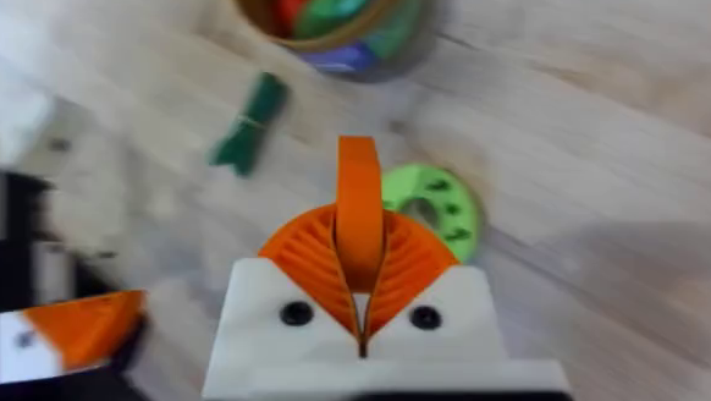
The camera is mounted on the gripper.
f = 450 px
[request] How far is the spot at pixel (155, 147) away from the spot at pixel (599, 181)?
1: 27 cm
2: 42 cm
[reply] 2
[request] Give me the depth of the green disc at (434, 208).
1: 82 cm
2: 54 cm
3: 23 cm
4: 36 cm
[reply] 4
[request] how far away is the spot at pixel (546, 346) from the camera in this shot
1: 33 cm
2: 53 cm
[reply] 1
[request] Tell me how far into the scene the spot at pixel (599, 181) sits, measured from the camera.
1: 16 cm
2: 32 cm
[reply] 2
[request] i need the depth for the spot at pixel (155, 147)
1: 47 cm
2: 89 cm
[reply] 1
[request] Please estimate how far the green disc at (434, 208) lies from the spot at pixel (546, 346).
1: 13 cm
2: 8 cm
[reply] 1
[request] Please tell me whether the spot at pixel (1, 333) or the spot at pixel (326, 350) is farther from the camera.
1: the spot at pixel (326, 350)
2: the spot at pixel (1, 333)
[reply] 2
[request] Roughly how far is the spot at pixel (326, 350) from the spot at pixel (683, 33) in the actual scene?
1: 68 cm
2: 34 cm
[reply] 2
